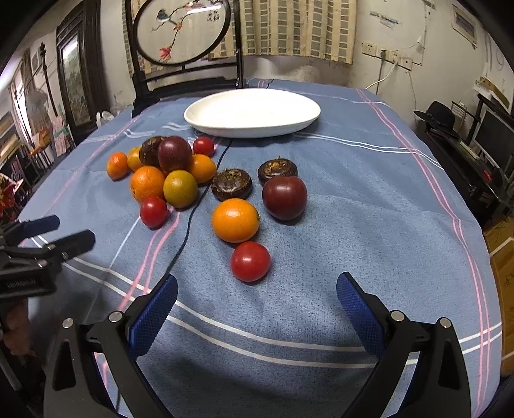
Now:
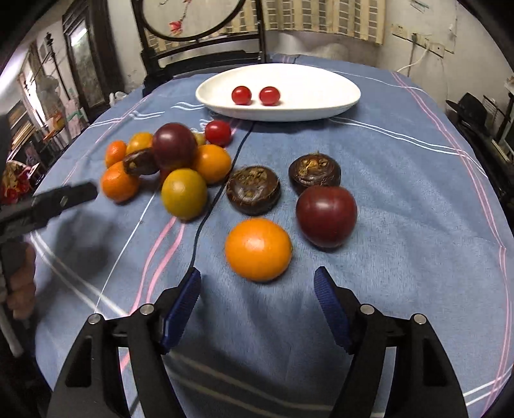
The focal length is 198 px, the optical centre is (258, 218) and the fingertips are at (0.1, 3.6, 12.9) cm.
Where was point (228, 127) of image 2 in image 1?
[212, 143]
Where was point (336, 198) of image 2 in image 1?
[290, 182]
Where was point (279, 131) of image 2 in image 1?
[252, 145]
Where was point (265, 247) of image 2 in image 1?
[240, 215]
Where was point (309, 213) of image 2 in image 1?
[271, 194]
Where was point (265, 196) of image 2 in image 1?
[240, 188]
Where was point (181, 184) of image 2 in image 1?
[178, 180]
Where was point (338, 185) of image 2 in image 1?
[292, 176]
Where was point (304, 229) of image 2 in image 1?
[268, 208]
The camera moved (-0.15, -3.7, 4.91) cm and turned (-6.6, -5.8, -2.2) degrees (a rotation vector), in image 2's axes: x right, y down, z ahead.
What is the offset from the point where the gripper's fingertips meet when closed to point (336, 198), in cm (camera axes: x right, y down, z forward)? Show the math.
Match in image 1: (290, 182)
Lens distortion: small
Corrected for the turn = (290, 182) rotated by (6.6, 5.8, 2.2) degrees = (314, 158)
Parallax in y = 158 - 198 = -40 px
Pixels from centre = 158 - 218 = -60 px
Depth = (focal length × move down - pixels from centre × move ahead) / parallax = (198 × (-3.7) - (-60) × 4.91) / (-40) = (-732.6 - (-294.6)) / (-40) = -438 / (-40) = 10.9 cm
Right of the camera ≈ 4.6 cm
Down from the camera ≈ -1.2 cm
From the fingertips = (right, down, depth) - fingertips = (4.6, -1.2, 10.9) - (0.1, 3.6, 12.9) = (4.5, -4.8, -2.0) cm
Between the fingers? no
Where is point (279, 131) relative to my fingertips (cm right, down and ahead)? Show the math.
Match in image 1: (252, 145)
Lens distortion: too large to triangulate
Estimated depth ≈ 21.6 cm
Right of the camera ≈ 2.5 cm
Down from the camera ≈ -10.2 cm
From the fingertips = (right, down, depth) - fingertips = (2.5, -10.2, 21.6) - (0.1, 3.6, 12.9) = (2.4, -13.8, 8.7) cm
Between the fingers? no
